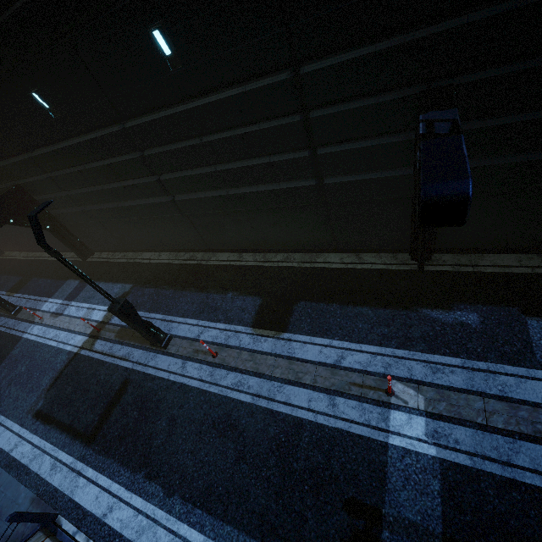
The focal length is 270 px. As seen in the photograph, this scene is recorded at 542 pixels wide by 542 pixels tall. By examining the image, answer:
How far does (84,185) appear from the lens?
11.8 metres

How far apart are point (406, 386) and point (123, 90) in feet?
36.9

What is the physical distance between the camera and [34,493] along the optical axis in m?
7.82

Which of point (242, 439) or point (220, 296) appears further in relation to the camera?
point (220, 296)

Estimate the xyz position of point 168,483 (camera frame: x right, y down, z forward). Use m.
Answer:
(-2.60, 5.38, 6.84)

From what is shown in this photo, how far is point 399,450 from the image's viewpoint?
580cm

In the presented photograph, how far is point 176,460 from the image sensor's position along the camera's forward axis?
7.15 metres

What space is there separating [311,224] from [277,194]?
5.63 feet

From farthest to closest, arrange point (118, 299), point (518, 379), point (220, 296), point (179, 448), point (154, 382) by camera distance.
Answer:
point (220, 296), point (154, 382), point (118, 299), point (179, 448), point (518, 379)

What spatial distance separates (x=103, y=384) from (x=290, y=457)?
7207mm

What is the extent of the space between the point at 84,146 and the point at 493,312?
14166mm

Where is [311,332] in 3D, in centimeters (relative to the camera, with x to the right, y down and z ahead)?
(124, 189, 834)

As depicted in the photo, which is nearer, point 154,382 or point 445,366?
point 445,366

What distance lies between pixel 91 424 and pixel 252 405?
554 centimetres

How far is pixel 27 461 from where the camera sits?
8.57 meters

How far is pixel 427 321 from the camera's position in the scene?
7.42m

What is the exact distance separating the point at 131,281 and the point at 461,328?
13.4 meters

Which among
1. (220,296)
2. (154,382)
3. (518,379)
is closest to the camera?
(518,379)

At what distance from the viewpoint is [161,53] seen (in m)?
6.77

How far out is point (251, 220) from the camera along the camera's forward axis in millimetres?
10516

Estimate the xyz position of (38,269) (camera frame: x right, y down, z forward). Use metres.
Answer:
(-15.29, -0.08, 17.83)

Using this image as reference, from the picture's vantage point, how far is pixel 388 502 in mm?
5340

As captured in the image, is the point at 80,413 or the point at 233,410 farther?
the point at 80,413
